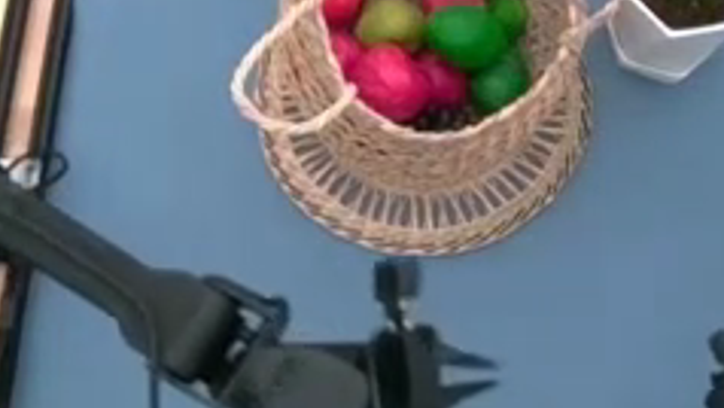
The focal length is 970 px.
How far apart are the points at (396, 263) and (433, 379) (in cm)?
9.6
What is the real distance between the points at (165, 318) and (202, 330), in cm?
2.6
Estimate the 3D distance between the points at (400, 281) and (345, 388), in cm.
12.2
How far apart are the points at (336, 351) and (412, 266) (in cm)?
8.4
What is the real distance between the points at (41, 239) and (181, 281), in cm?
9.6
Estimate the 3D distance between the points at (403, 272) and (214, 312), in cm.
14.3
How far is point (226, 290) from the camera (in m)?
0.675
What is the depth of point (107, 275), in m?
0.653
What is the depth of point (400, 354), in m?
0.660
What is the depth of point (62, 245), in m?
0.646
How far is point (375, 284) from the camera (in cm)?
75.6
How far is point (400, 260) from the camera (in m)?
0.727
